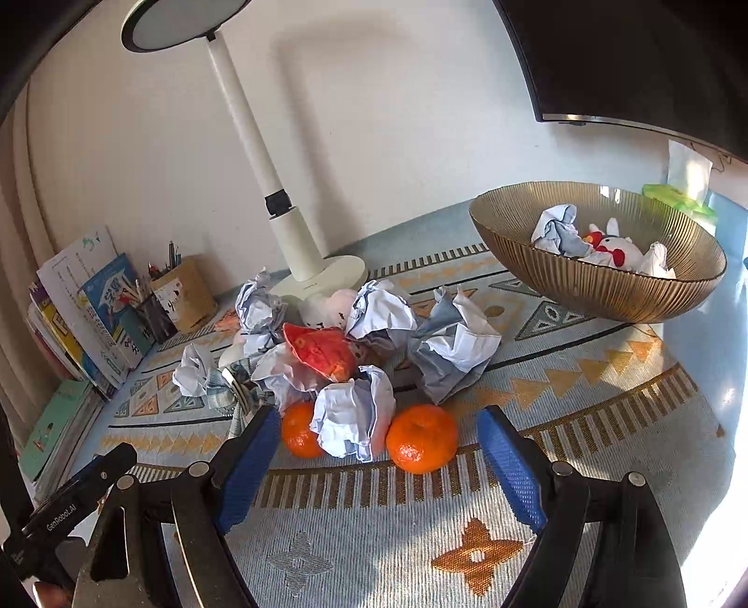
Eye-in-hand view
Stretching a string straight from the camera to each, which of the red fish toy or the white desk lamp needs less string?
the red fish toy

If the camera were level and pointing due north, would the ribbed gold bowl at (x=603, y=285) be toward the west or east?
east

